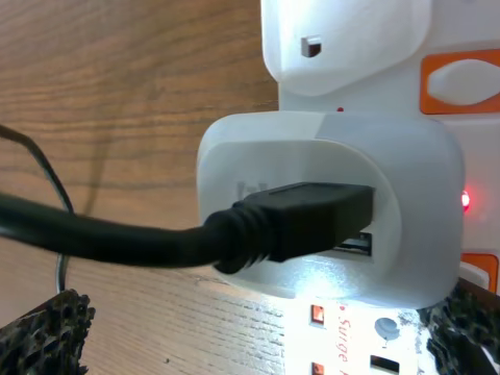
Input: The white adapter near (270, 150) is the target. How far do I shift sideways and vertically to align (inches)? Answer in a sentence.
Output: Move the gripper 0.3 inches right and 1.8 inches up.
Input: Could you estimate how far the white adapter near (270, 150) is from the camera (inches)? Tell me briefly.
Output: Somewhere near 3.1 inches.
